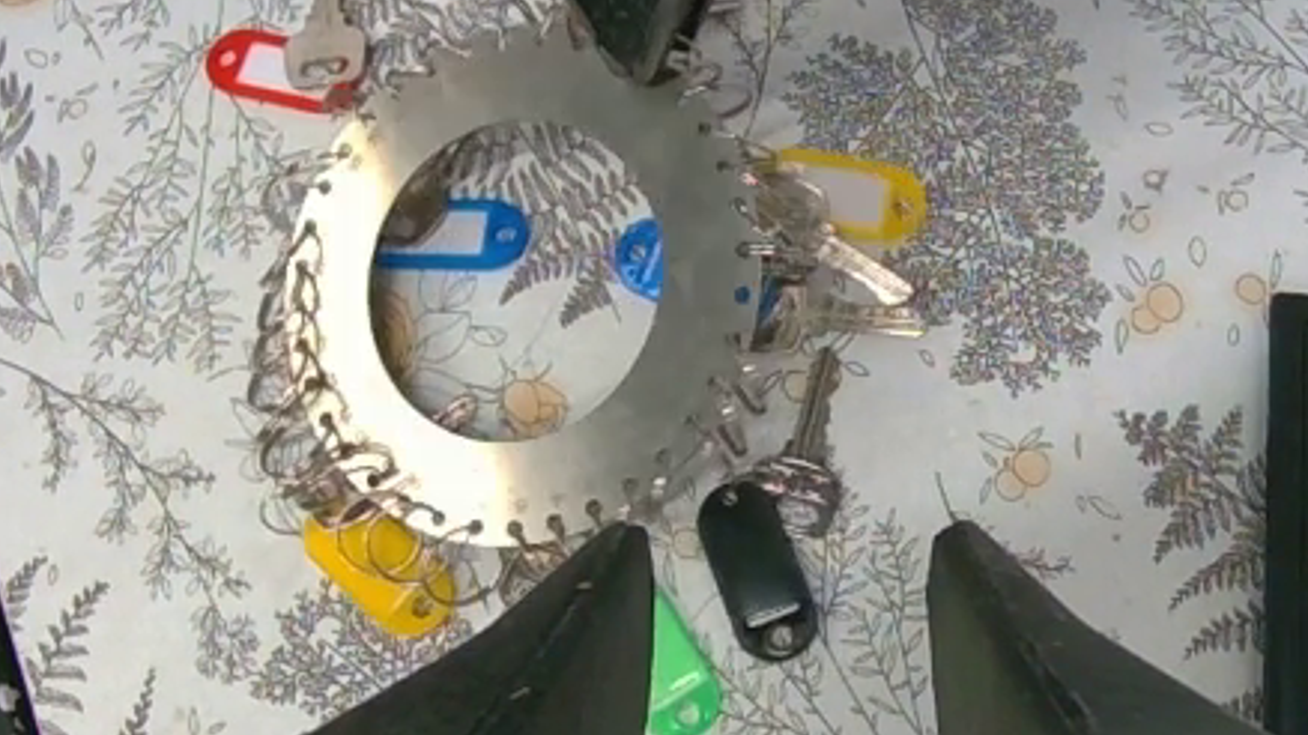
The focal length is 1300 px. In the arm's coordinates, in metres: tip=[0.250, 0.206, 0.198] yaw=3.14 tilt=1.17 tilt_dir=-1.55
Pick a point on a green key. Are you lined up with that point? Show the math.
Green key: pixel (682, 673)
Spot straight below the gripper: (838, 679)
Gap right in the picture ~ -0.040 m
Gap up in the picture ~ 0.002 m
Picture right, in the arm's axes = (cos(yaw), sin(yaw)) = (cos(3.14), sin(3.14)) = (-1.000, 0.002)
Picture up, in the arm's axes = (-sin(yaw), cos(yaw)) = (-0.002, -1.000)
Move = gap right * picture right + gap up * picture up = -0.040 * (-1.000, 0.002) + 0.002 * (-0.002, -1.000) = (0.040, -0.002) m
Target = tip + move = (0.250, 0.206) + (0.040, -0.002) = (0.290, 0.204) m
Length of the move = sqrt(0.040**2 + (-0.002)**2) = 0.040 m
Lined up (within 0.02 m)? 0.040 >= 0.02, so no
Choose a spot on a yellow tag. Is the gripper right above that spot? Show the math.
Yellow tag: pixel (398, 584)
Spot straight below the gripper: (838, 679)
Gap right in the picture ~ -0.117 m
Gap up in the picture ~ 0.026 m
Picture right, in the arm's axes = (cos(yaw), sin(yaw)) = (cos(3.14), sin(3.14)) = (-1.000, 0.002)
Picture up, in the arm's axes = (-sin(yaw), cos(yaw)) = (-0.002, -1.000)
Move = gap right * picture right + gap up * picture up = -0.117 * (-1.000, 0.002) + 0.026 * (-0.002, -1.000) = (0.117, -0.026) m
Target = tip + move = (0.250, 0.206) + (0.117, -0.026) = (0.367, 0.180) m
Length of the move = sqrt(0.117**2 + (-0.026)**2) = 0.120 m
Lined up (within 0.02 m)? 0.120 >= 0.02, so no
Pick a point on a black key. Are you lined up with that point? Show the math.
Black key: pixel (751, 557)
Spot straight below the gripper: (838, 679)
Gap right in the picture ~ -0.022 m
Gap up in the picture ~ 0.031 m
Picture right, in the arm's axes = (cos(yaw), sin(yaw)) = (cos(3.14), sin(3.14)) = (-1.000, 0.002)
Picture up, in the arm's axes = (-sin(yaw), cos(yaw)) = (-0.002, -1.000)
Move = gap right * picture right + gap up * picture up = -0.022 * (-1.000, 0.002) + 0.031 * (-0.002, -1.000) = (0.022, -0.031) m
Target = tip + move = (0.250, 0.206) + (0.022, -0.031) = (0.272, 0.175) m
Length of the move = sqrt(0.022**2 + (-0.031)**2) = 0.038 m
Lined up (within 0.02 m)? 0.038 >= 0.02, so no
